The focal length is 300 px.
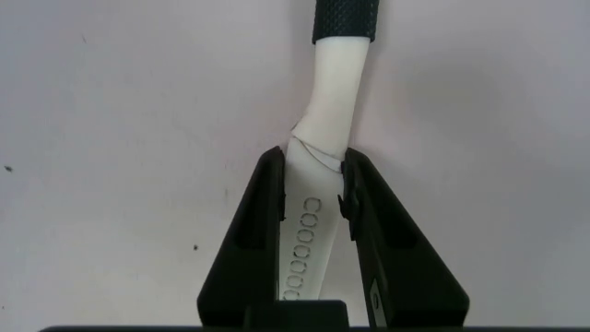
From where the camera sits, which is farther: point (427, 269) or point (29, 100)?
point (29, 100)

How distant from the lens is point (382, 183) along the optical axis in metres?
0.10

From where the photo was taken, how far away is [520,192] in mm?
131

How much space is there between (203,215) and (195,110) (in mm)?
45

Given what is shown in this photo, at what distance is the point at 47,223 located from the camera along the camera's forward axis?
130 millimetres

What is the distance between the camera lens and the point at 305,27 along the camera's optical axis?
120mm

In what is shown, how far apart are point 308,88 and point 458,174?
0.247ft

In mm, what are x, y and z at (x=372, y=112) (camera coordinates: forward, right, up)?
(126, 34, 22)

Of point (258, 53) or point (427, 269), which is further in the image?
point (258, 53)

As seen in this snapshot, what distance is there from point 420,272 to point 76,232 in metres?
0.14

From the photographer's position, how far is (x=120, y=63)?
0.12m

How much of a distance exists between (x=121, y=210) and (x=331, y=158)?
0.09 metres

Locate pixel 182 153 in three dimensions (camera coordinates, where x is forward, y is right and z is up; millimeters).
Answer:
(126, -47, 5)

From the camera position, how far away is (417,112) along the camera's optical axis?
126mm

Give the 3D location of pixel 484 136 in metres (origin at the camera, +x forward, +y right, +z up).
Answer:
(0.128, 0.083, 0.013)

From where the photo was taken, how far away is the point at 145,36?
4.74 inches

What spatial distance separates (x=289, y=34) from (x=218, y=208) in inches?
3.09

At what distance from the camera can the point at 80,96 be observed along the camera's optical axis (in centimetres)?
12.2

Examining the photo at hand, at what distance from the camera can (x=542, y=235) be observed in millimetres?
135

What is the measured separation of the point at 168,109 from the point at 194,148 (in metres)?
0.02
